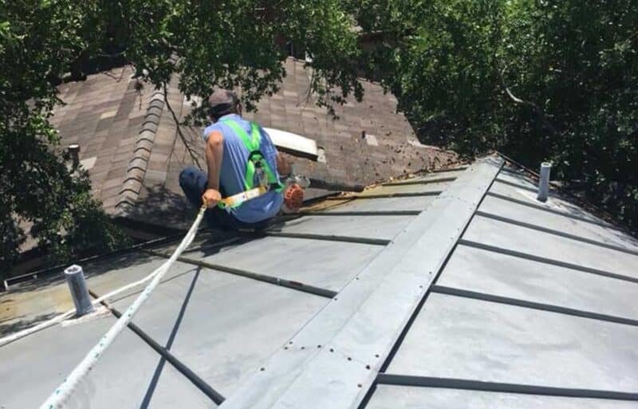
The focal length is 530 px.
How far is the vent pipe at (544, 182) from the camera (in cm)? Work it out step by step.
Edge pixels: (547, 162), (542, 202)
True span: about 39.8 cm
Span in pixels = sqrt((547 - 542)^2 + (202 - 162)^2) = 40 px
Depth = focal length * true span / span in pixels = 530 * 39.8 / 40 = 527.4 cm
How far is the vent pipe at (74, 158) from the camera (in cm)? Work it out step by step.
Edge pixels: (74, 143), (74, 169)
True span: about 37.8 cm
Span in pixels = 169 - 143 = 26 px
Depth = focal length * true span / span in pixels = 530 * 37.8 / 26 = 770.5 cm
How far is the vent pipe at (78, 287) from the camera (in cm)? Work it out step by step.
Edge pixels: (71, 265), (85, 314)
True span: about 27.4 cm
Span in pixels = sqrt((85 - 71)^2 + (314 - 265)^2) = 51 px
Depth = focal length * true span / span in pixels = 530 * 27.4 / 51 = 284.7 cm
